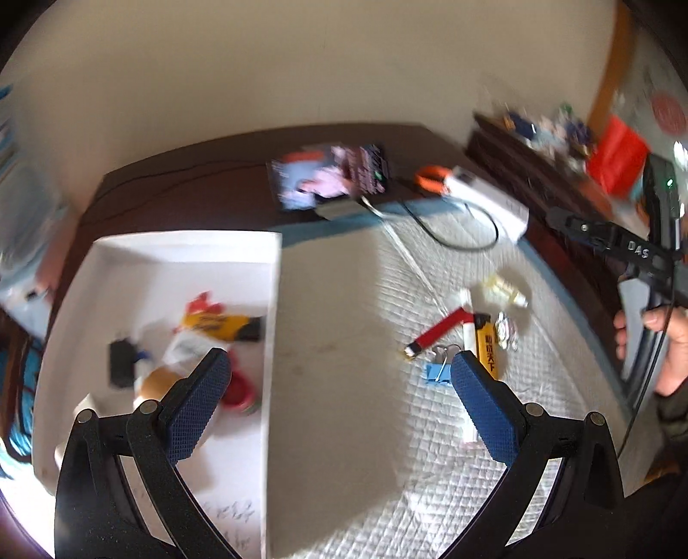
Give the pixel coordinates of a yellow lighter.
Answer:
[219,324]

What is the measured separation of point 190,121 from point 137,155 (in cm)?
15.7

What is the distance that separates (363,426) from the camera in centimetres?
18.9

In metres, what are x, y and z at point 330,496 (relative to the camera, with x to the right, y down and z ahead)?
(-0.008, 0.161, 0.152)

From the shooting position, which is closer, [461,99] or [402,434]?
[402,434]

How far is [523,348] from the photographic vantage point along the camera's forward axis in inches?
9.47

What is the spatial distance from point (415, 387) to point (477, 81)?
2.884 feet

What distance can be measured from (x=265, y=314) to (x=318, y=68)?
1.839ft

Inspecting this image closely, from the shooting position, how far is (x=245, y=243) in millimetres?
256

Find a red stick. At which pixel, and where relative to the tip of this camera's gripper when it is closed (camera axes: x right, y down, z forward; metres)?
[439, 331], offset (0.091, 0.011, 0.100)

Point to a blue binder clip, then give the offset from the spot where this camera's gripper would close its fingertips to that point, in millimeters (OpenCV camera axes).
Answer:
(435, 373), offset (85, 47, 86)

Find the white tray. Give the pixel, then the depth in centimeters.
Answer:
[272,301], 20.5 centimeters

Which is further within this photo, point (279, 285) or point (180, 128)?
point (180, 128)

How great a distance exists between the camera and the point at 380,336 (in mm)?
240

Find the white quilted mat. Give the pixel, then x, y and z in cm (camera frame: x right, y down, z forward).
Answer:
(344, 310), at (0.4, 2.7, 25.3)

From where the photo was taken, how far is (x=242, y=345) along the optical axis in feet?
0.708

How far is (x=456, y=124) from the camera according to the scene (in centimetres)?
69.6

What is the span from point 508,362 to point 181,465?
0.322 metres

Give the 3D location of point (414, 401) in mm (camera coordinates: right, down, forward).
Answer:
(63, 102, 204)

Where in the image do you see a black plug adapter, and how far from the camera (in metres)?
(121, 363), 0.168 metres

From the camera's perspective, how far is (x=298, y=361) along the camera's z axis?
21.8 centimetres

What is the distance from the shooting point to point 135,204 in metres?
0.333

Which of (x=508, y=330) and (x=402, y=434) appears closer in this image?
(x=402, y=434)
